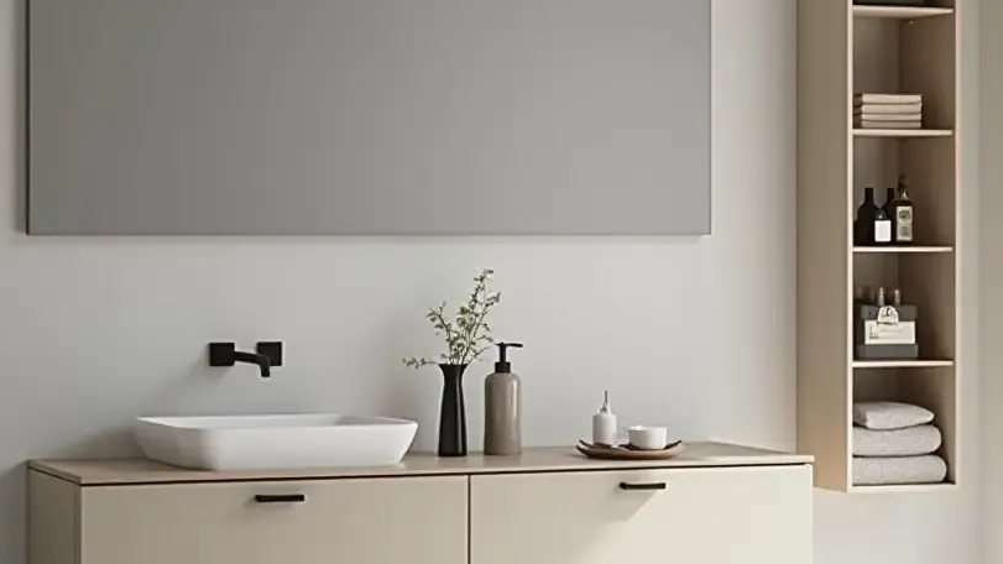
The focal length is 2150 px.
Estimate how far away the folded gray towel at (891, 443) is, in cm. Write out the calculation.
Endpoints: (851, 443), (941, 440)
Physical size ≈ 21.1 cm
Size in pixels = sqrt((941 - 851)^2 + (443 - 440)^2) = 90 px
Depth = focal length * physical size / size in pixels = 2150 * 21.1 / 90 = 504.1 cm
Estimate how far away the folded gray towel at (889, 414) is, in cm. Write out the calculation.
Endpoints: (853, 415), (934, 416)
Physical size ≈ 19.1 cm
Size in pixels = sqrt((934 - 853)^2 + (416 - 415)^2) = 81 px
Depth = focal length * physical size / size in pixels = 2150 * 19.1 / 81 = 507.0 cm
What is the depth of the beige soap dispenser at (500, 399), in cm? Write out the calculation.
Endpoints: (503, 342), (502, 457)
Physical size ≈ 25.2 cm
Size in pixels = sqrt((503 - 502)^2 + (457 - 342)^2) = 115 px
Depth = focal length * physical size / size in pixels = 2150 * 25.2 / 115 = 471.1 cm
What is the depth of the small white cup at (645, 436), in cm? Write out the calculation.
Endpoints: (628, 438), (667, 438)
Physical size ≈ 8.6 cm
Size in pixels = 667 - 628 = 39 px
Depth = focal length * physical size / size in pixels = 2150 * 8.6 / 39 = 474.1 cm
